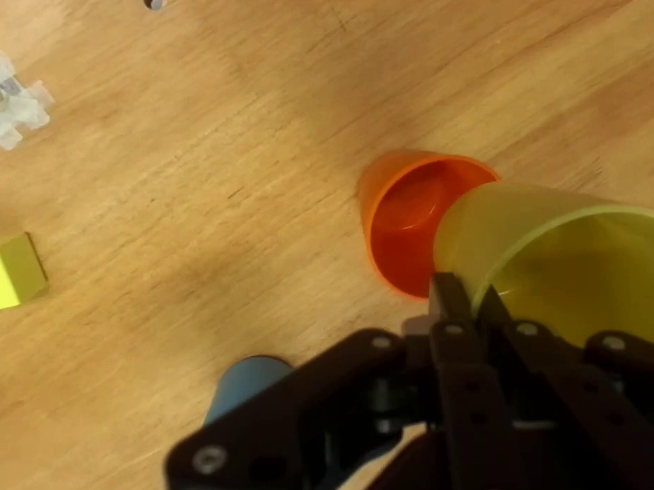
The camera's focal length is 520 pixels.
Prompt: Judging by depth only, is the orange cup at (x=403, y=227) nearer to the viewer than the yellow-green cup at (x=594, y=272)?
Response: Nope.

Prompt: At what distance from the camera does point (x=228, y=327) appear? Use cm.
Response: 35.4cm.

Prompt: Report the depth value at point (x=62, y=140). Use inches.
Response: 11.9in.

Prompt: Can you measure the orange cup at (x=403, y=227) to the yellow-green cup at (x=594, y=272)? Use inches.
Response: 6.1in.

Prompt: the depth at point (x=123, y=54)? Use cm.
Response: 29.0cm.

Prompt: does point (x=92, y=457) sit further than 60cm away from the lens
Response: Nope.

